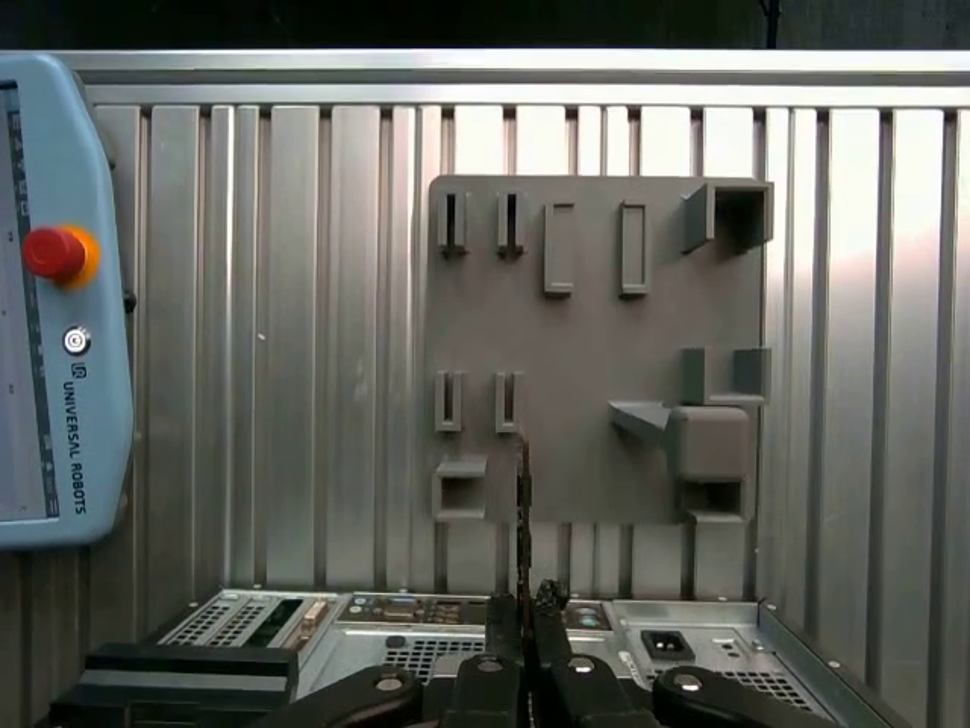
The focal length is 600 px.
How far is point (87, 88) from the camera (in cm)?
38.4
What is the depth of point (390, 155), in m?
0.385
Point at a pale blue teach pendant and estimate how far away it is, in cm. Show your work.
Location: (70, 457)
Opposite edges: (66, 67), (66, 545)
Size in the image = 545 − 67 = 478 px
True size ≈ 28.1 cm
Distance from the camera = focal length × true size / size in the image = 600 × 28.1 / 478 = 35.3 cm
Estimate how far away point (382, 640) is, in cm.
31.5
